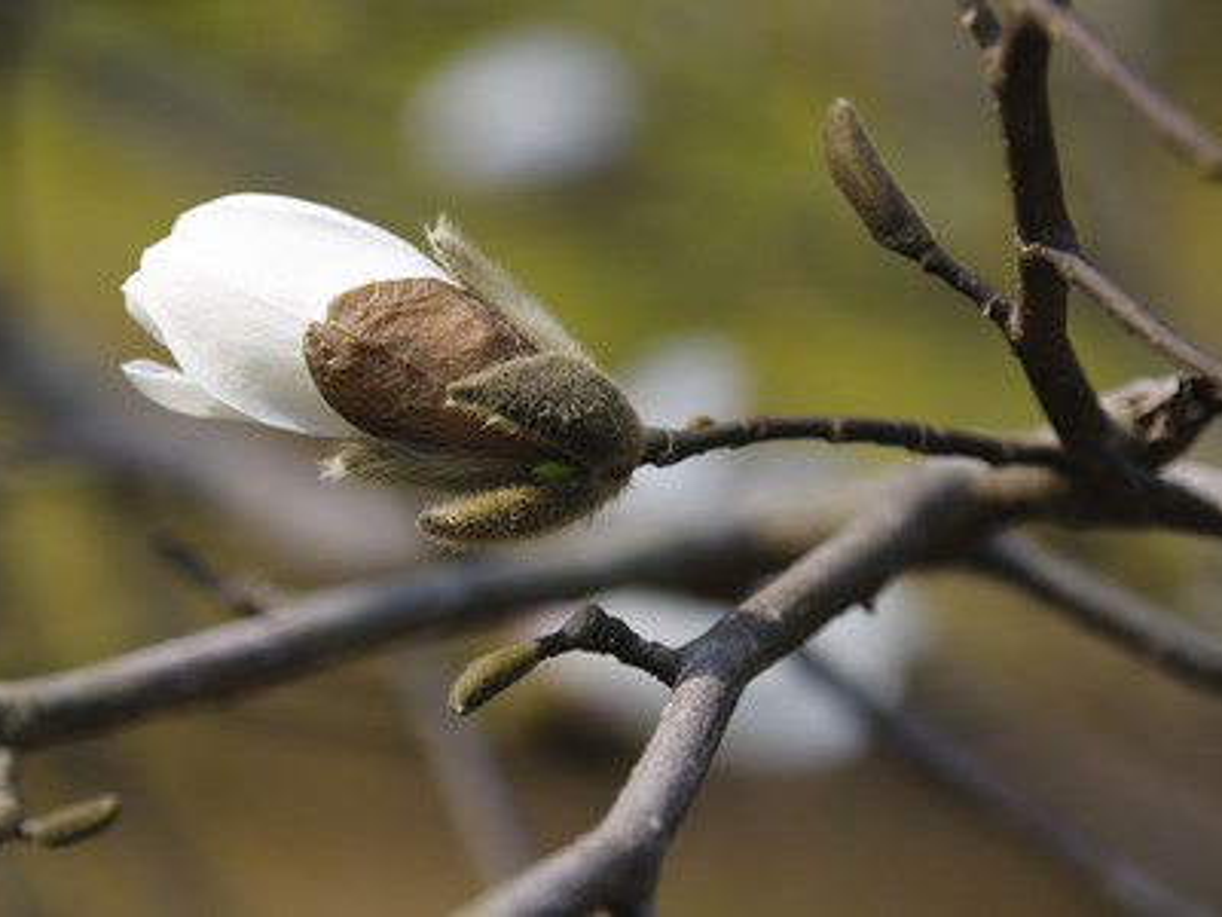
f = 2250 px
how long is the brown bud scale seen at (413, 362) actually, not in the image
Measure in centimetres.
2.4
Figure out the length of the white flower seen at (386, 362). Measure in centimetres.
4.9
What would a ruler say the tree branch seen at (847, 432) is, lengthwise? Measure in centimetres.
3.9
